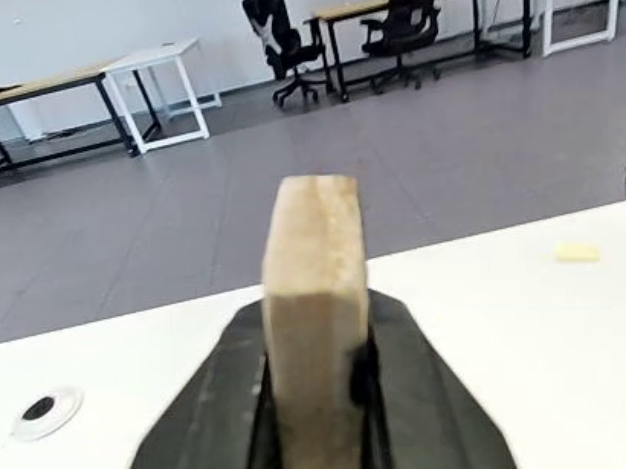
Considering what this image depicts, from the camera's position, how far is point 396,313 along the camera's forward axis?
7.5 cm

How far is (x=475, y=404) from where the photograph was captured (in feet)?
0.196

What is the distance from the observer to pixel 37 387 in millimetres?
433

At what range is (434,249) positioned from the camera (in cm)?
46.4

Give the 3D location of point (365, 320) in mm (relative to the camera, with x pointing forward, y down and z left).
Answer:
(64, 12, -7)

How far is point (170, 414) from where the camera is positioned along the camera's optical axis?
61 millimetres

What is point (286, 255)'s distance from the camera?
0.067 meters

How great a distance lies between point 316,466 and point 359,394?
1.5 centimetres

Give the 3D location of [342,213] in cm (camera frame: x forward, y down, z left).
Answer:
(7.7, -0.3, -0.5)

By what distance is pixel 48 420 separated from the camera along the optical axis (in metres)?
0.393

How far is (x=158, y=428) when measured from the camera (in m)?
0.060

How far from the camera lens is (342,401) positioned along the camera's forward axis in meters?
0.066

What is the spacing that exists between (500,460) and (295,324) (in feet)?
0.101

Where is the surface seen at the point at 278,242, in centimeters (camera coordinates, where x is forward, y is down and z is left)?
(7.1, 0.1, 0.5)
